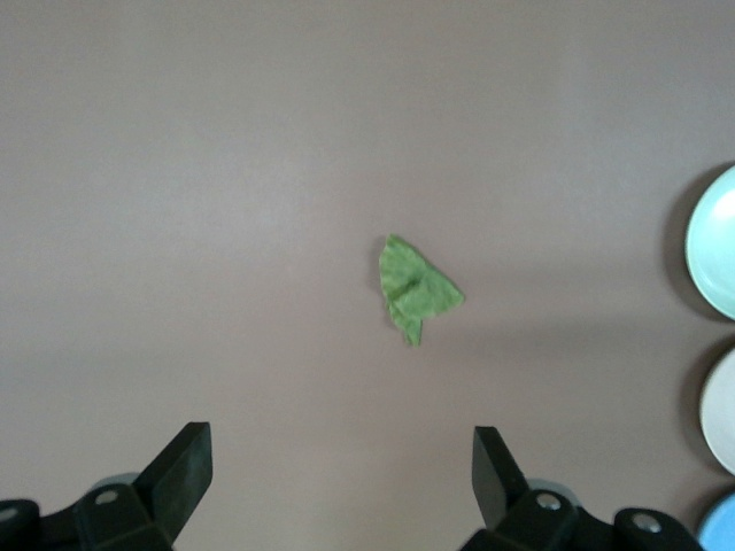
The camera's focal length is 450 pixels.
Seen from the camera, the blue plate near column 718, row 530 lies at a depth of 22.2 in.
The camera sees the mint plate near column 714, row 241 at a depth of 20.8 in.
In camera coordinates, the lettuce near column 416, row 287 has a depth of 21.6 in.
